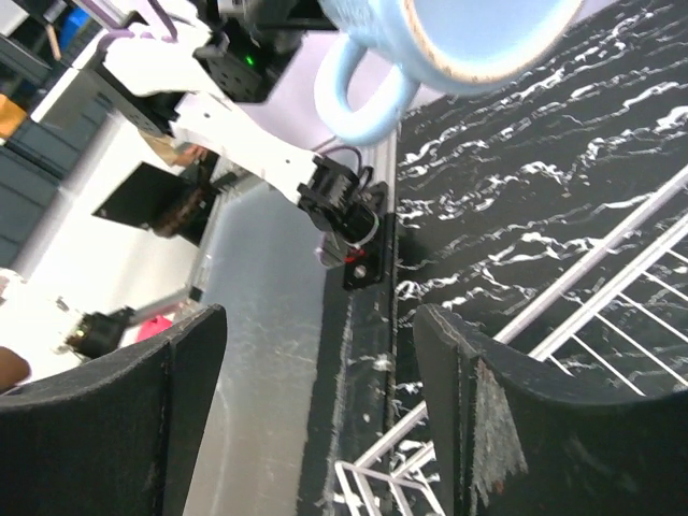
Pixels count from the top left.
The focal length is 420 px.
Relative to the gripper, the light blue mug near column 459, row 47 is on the right.
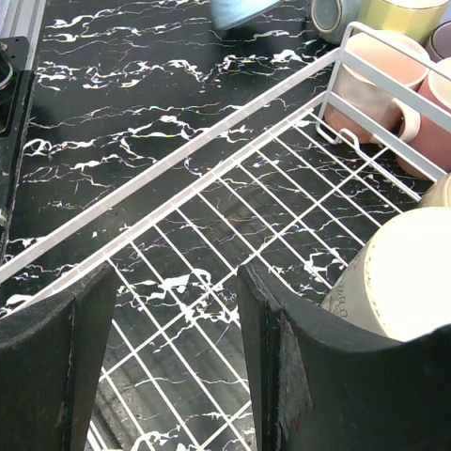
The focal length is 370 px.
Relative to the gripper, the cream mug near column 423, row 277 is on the right.
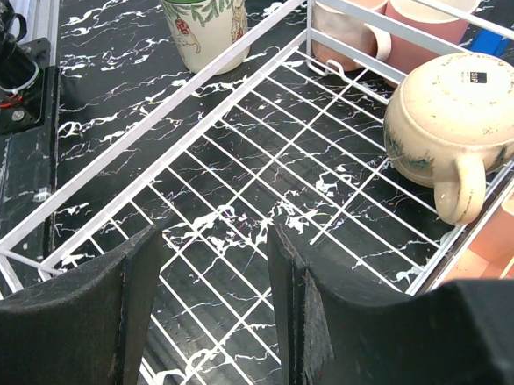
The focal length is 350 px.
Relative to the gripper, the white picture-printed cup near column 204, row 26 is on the left.
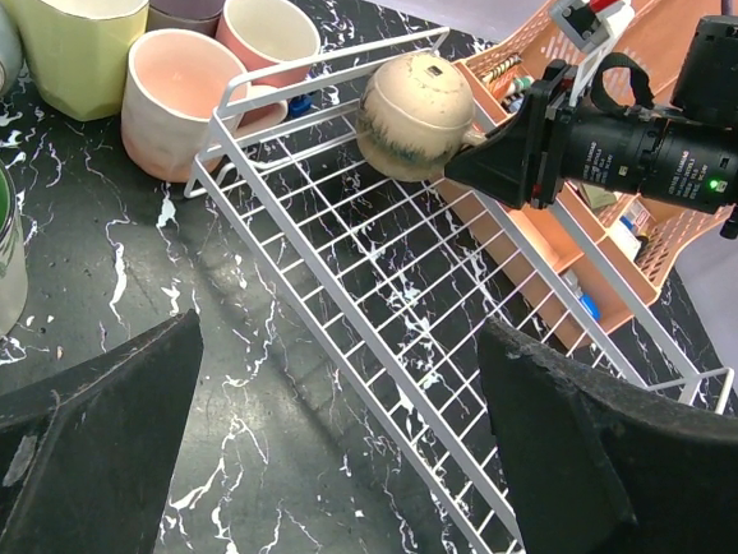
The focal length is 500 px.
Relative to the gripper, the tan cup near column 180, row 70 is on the left.
